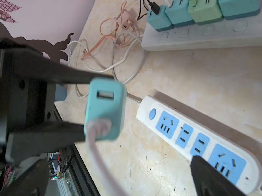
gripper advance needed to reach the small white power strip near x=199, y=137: 3.7 in
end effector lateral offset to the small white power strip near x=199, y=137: 4.7 in right
